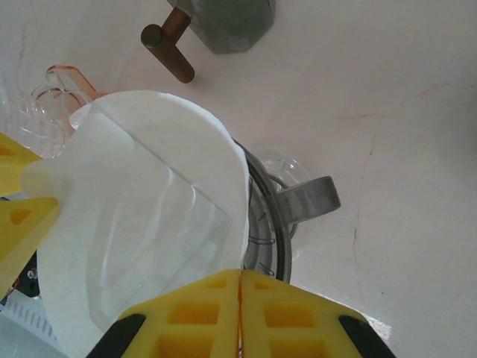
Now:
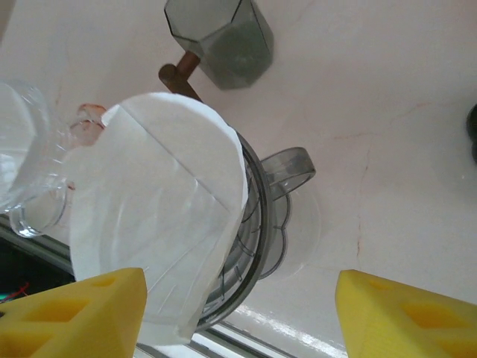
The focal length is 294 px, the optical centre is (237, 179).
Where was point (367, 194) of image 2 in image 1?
[369, 181]
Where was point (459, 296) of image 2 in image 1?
[451, 288]
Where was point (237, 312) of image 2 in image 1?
hidden
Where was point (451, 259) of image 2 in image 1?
[448, 253]
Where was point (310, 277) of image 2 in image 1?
[303, 263]
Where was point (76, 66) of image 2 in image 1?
[40, 12]
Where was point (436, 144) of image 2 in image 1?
[448, 131]
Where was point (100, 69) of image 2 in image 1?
[70, 18]
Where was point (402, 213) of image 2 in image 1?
[403, 204]
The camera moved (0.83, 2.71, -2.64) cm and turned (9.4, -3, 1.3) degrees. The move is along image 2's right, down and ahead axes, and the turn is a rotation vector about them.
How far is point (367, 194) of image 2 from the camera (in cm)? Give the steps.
Same point in image 1: (369, 181)
Lens distortion: small
Corrected for the turn = (369, 181) rotated by (-9.4, 3, -1.3) degrees = (391, 227)
Shift in y = 227 - 194 = 33 px
Pixels from centre = 227 - 179 = 48 px
Depth = (focal length * move down - pixels from centre * move ahead) / shift = (294 * 2.71 - 48 * (-2.64)) / 33 = (796.74 - (-126.72)) / 33 = 923.46 / 33 = 28.0 cm
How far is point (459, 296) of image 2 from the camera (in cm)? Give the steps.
Same point in image 1: (451, 288)
Lens distortion: small
Corrected for the turn = (451, 288) rotated by (-9.4, 3, -1.3) degrees = (498, 347)
Shift in y = 347 - 296 = 51 px
Pixels from centre = 347 - 179 = 168 px
Depth = (focal length * move down - pixels from centre * move ahead) / shift = (294 * 2.71 - 168 * (-2.64)) / 51 = (796.74 - (-443.52)) / 51 = 1240.26 / 51 = 24.3 cm
